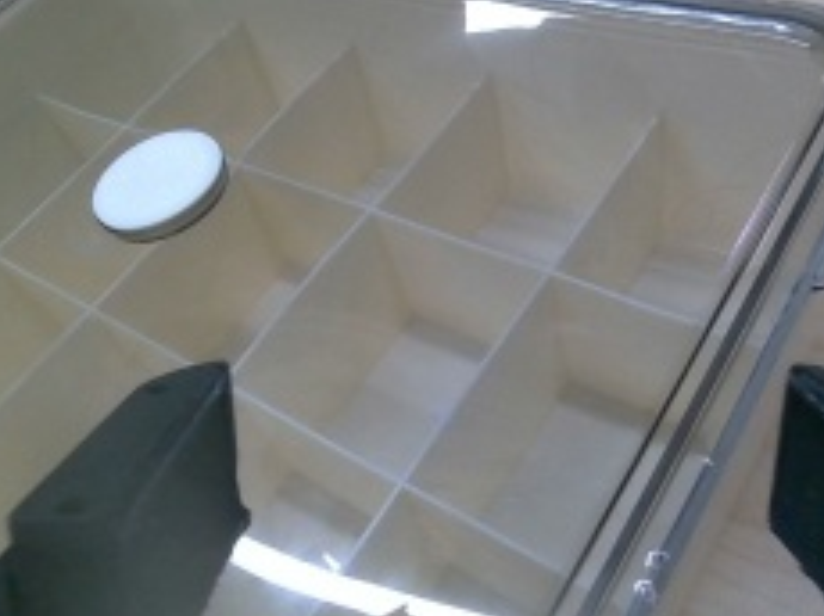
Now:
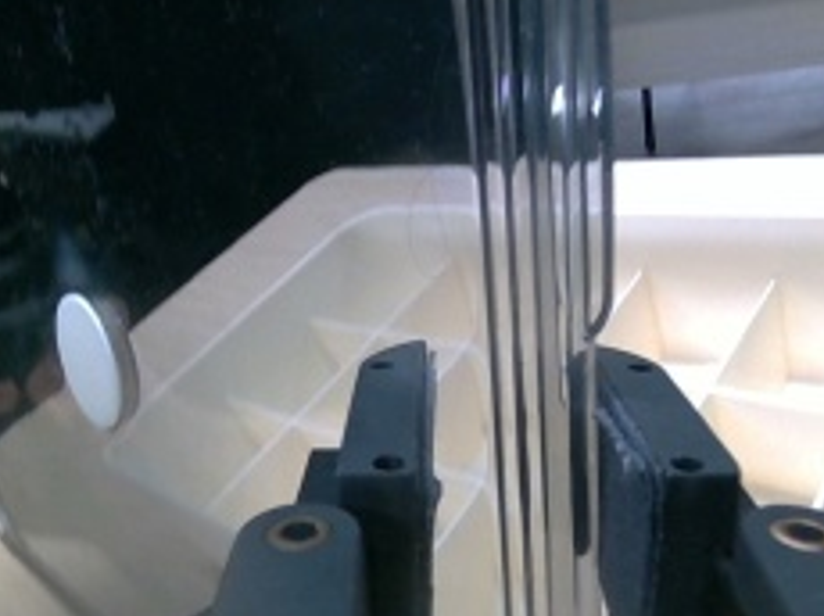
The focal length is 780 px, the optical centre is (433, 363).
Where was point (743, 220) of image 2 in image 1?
[626, 21]
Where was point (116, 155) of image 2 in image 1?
out of view
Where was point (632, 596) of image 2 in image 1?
on the gripper
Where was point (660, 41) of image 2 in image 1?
out of view
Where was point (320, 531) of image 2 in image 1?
on the gripper
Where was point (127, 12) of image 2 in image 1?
out of view
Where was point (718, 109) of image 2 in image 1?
out of view
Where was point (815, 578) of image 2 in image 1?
on the gripper
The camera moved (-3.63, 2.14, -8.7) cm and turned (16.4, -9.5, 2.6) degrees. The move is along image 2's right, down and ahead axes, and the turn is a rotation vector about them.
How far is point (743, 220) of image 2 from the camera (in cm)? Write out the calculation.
In image 1: (626, 21)
Lens distortion: small
Corrected for the turn = (626, 21) rotated by (-16.4, 9.5, -2.6) degrees = (738, 242)
Shift in y = 242 − 220 = 22 px
Pixels from centre = 242 − 363 = -121 px
Depth = (focal length × move down − pixels from centre × move ahead) / shift = (780 × 2.14 − (-121) × (-8.7)) / 22 = (1669.2 − 1052.7) / 22 = 616.5 / 22 = 28.0 cm
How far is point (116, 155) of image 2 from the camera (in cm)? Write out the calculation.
In image 1: out of view, so can't triangulate
Estimated depth ≈ 19.5 cm
